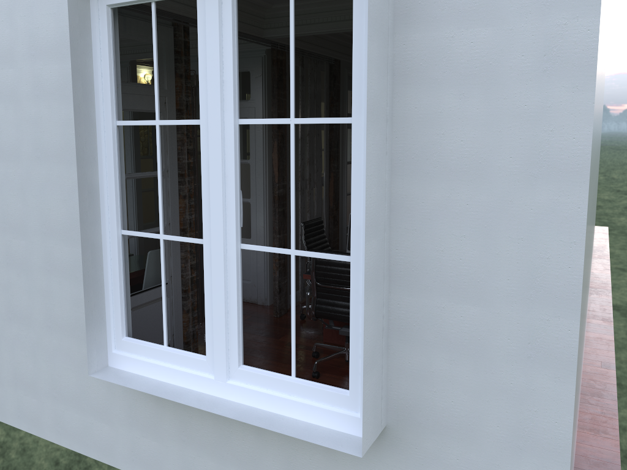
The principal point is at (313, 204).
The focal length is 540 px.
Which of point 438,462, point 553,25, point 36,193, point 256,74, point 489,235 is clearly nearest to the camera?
point 553,25

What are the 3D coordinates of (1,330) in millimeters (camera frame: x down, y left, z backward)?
(817, 2021, -3512)

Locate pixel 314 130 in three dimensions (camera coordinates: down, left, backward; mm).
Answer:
(-853, -10, -6191)

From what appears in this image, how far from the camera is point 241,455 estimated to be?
2.67 metres

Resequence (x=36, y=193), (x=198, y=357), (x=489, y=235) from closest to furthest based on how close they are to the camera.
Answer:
(x=489, y=235) → (x=198, y=357) → (x=36, y=193)

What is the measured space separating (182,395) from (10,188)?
5.77 feet

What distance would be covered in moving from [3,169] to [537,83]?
9.94ft

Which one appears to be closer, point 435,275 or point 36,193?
point 435,275

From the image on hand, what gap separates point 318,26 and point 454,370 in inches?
134

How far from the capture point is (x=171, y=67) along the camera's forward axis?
13.7 ft

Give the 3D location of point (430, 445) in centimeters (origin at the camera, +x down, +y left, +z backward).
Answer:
(98, -48, -220)

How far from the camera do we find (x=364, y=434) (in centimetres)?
206

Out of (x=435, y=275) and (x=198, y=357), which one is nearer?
(x=435, y=275)

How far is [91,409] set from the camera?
10.4 ft

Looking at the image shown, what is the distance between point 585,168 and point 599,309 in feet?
15.8

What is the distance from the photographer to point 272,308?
596 centimetres

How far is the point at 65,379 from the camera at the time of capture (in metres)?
3.26

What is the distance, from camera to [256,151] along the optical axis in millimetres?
5849

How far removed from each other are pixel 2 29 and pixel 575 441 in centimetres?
395

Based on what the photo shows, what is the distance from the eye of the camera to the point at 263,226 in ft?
19.4

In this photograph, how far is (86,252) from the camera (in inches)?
106

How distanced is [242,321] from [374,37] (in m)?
1.36

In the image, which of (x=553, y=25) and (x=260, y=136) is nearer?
(x=553, y=25)
